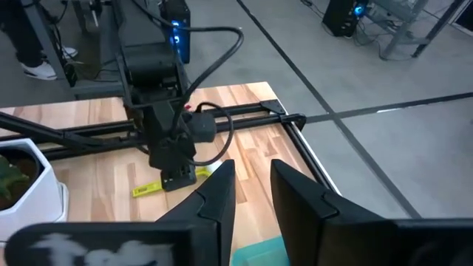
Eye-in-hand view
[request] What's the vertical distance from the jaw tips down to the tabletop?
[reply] The tips are 396 millimetres up.
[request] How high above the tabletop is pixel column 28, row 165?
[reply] It's 125 millimetres up.
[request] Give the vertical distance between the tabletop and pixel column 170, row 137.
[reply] It's 250 millimetres up.
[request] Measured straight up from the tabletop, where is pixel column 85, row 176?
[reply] Its height is 0 millimetres.
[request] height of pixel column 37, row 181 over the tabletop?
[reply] It's 138 millimetres up.
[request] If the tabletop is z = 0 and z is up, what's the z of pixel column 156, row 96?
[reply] Its height is 268 millimetres.
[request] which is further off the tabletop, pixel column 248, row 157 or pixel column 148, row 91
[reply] It's pixel column 148, row 91.
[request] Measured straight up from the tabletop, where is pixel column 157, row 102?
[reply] It's 266 millimetres up.
